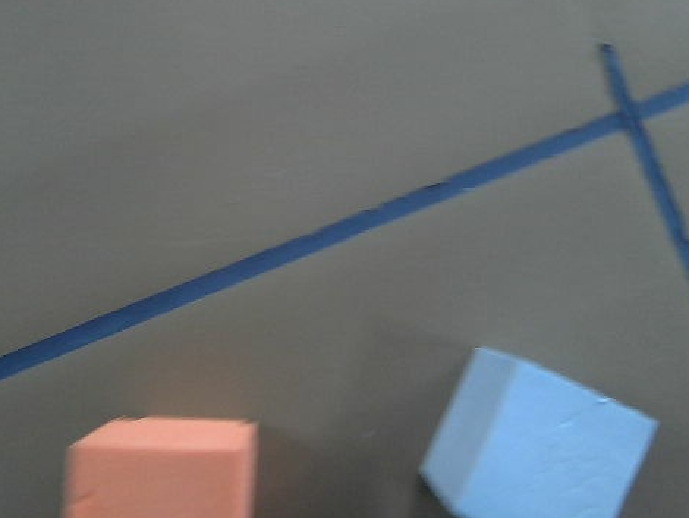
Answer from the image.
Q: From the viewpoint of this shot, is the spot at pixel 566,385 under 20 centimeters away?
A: No
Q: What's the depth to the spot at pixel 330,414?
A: 31.8 centimeters
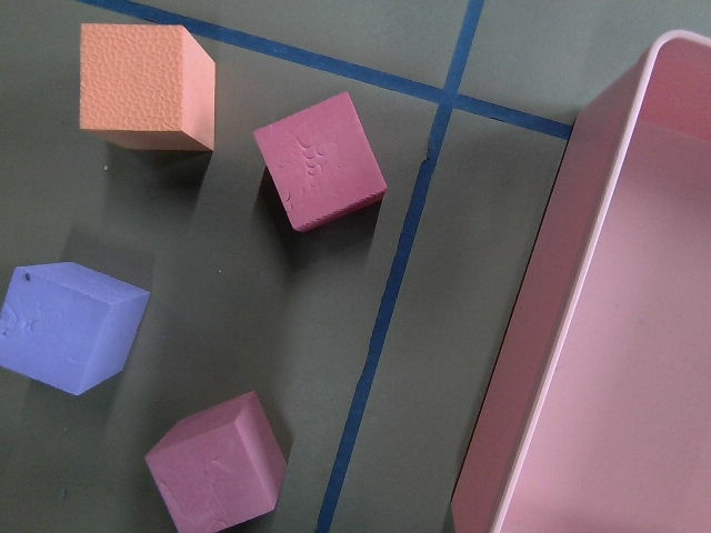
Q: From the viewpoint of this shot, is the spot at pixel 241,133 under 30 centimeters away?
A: No
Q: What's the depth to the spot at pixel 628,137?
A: 25.1 centimeters
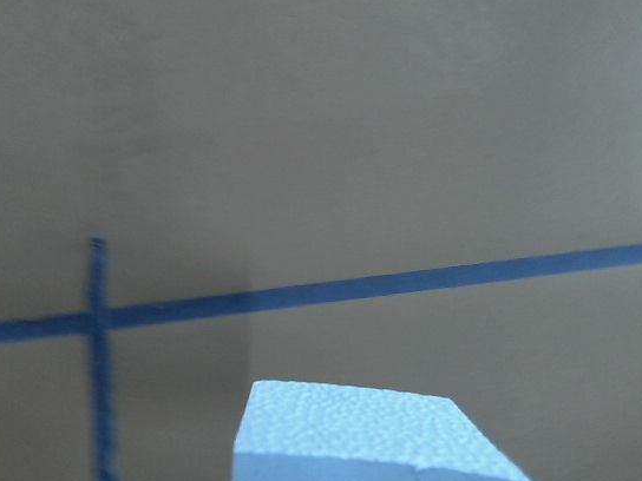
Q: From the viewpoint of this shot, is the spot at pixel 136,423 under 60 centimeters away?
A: Yes
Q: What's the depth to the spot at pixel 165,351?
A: 24.4 centimeters
